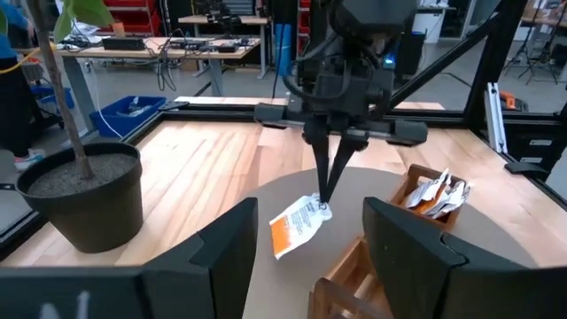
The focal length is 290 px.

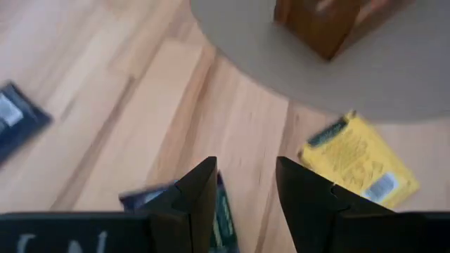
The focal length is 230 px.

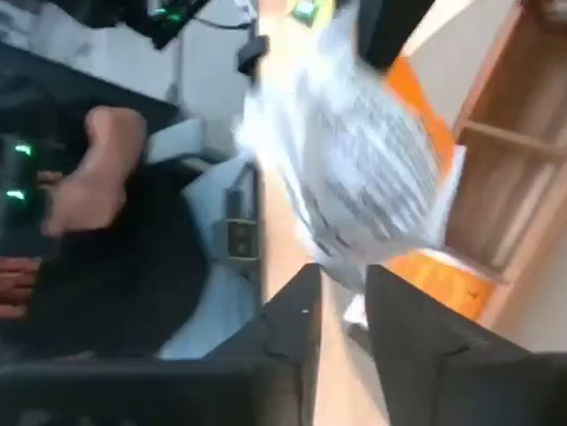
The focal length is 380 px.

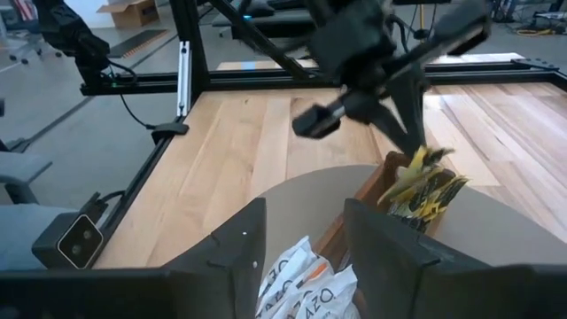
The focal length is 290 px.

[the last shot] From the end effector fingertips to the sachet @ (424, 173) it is 18 cm.
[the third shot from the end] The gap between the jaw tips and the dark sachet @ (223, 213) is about 7 cm.
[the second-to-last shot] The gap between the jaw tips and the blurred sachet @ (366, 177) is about 3 cm.
